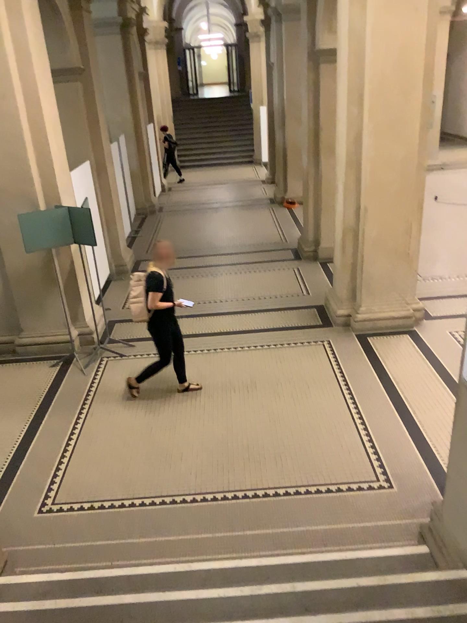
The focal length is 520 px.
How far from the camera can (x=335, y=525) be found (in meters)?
3.65

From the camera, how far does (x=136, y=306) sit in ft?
15.7

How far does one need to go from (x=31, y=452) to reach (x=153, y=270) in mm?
1946

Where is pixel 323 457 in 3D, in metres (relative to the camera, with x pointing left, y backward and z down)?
(-0.76, -4.31, 1.27)

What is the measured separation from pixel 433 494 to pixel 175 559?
1.95m

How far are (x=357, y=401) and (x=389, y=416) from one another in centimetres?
34

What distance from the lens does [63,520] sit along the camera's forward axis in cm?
385

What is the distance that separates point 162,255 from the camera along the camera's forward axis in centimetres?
481

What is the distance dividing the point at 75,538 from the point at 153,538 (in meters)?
0.57

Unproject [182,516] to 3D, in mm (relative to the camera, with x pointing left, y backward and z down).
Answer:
(372, -3840, 1568)

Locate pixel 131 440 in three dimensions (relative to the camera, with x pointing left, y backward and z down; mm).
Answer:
(911, -4660, 1223)

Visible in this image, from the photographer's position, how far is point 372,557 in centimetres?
322

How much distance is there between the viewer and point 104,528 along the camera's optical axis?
3771 millimetres

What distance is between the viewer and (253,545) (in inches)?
137

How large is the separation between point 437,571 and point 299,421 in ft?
6.38

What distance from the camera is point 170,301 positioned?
482 cm

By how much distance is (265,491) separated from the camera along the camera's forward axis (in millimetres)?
4012
